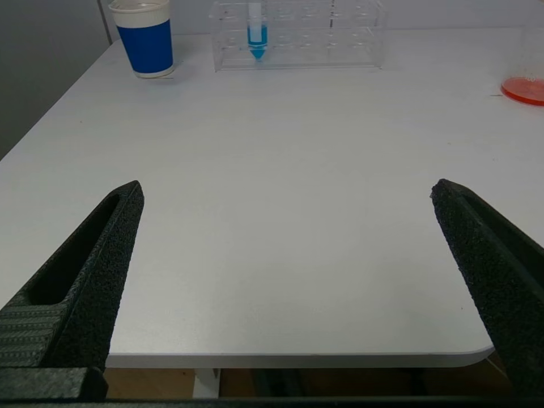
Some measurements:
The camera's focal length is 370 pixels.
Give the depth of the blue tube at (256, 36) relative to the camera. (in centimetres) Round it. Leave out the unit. 52
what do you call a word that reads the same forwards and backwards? A palindrome
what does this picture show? A gripper's view of a white table with a paper-style cup, a clear tube rack and a clear container of red liquid toward the back.
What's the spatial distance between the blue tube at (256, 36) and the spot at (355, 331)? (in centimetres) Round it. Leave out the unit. 44
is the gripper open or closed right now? Open, jaws wide apart.
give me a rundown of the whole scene A white tabletop is seen from between two black gripper fingers, with the middle of the table empty. Along the far side there's a blue and white cup on the left, a clear rack holding a tube with blue liquid, and part of a clear container with red liquid at the right edge. A grey surface is visible at the upper left, and the floor shows below the near edge of the table.
